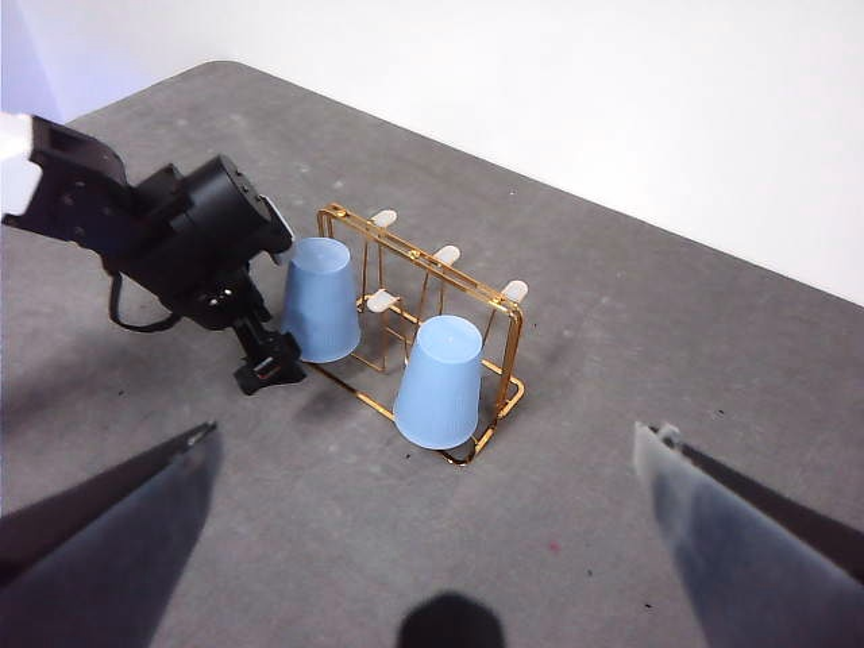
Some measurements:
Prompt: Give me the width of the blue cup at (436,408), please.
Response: 6.8 centimetres

